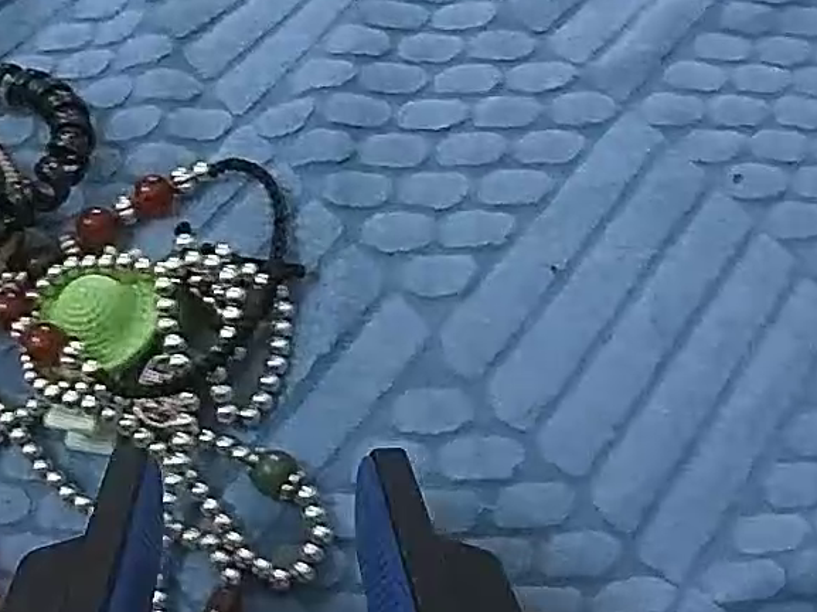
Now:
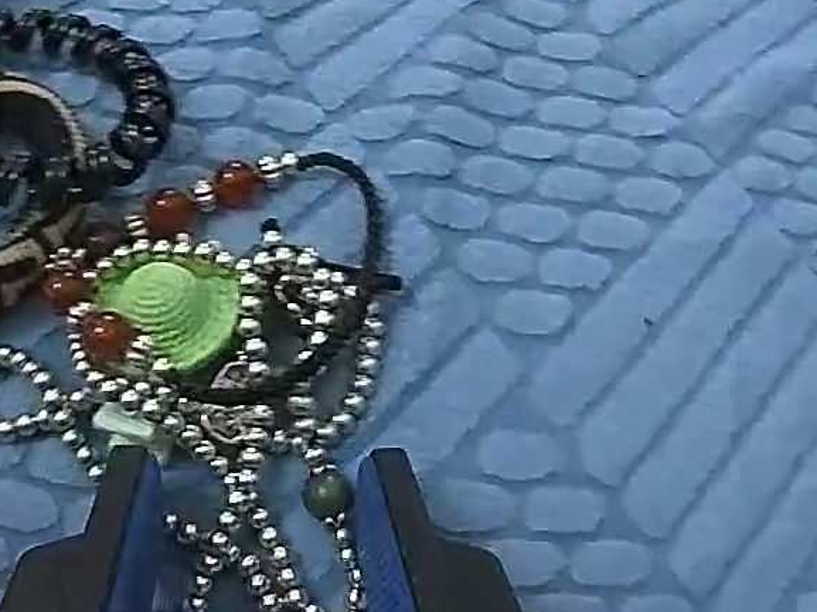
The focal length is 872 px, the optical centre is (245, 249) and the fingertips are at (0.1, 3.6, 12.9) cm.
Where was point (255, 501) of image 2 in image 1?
[193, 478]
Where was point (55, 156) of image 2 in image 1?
out of view
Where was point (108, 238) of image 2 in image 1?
[44, 259]
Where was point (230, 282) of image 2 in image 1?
[150, 285]
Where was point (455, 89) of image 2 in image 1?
[351, 77]
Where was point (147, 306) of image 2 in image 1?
[78, 315]
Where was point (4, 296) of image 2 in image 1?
out of view
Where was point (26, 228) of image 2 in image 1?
out of view
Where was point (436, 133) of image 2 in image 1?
[334, 121]
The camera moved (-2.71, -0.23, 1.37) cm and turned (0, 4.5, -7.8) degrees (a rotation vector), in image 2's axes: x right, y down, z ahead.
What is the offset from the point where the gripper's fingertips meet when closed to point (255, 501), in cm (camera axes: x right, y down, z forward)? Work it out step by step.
Match in image 1: (193, 478)
Lens distortion: small
Without the rotation = (193, 478) rotated by (0, -4.5, 7.8) degrees = (93, 466)
Disparity in x = 93 - 255 = -162 px
Pixels from centre = 93 - 245 = -152 px
Depth = (focal length × move right - pixels from centre × move ahead) / disparity = (872 × (-2.71) - (-152) × 1.37) / (-162) = (-2363.12 - (-208.24)) / (-162) = -2154.88 / (-162) = 13.3 cm
Right of the camera ≈ 0.2 cm
Down from the camera ≈ 4.0 cm
Offset = (right, down, depth) - fingertips = (0.2, 4.0, 13.3) - (0.1, 3.6, 12.9) = (0.1, 0.4, 0.4) cm
Would the fingertips close on that exact spot? yes
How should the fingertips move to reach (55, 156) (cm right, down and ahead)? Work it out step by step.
Match in image 1: out of view, so can't triangulate
Depth ≈ 14.7 cm
Right of the camera = (x - centre x) × depth / focal length = (55 - 245) × 14.7 / 872 = -3.2 cm
Down from the camera = (y - centre y) × depth / focal length = (156 - 249) × 14.7 / 872 = -1.6 cm
Offset = (right, down, depth) - fingertips = (-3.2, -1.6, 14.7) - (0.1, 3.6, 12.9) = (-3.3, -5.2, 1.8) cm
Would the fingertips close on that exact spot? no
